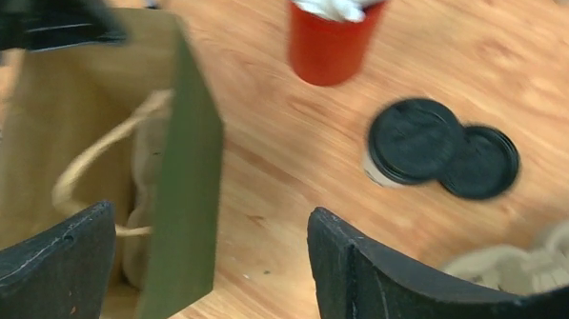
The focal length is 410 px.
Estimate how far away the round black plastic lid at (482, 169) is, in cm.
47.6
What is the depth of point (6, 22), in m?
0.224
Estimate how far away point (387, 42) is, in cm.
54.6
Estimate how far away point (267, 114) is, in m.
0.543
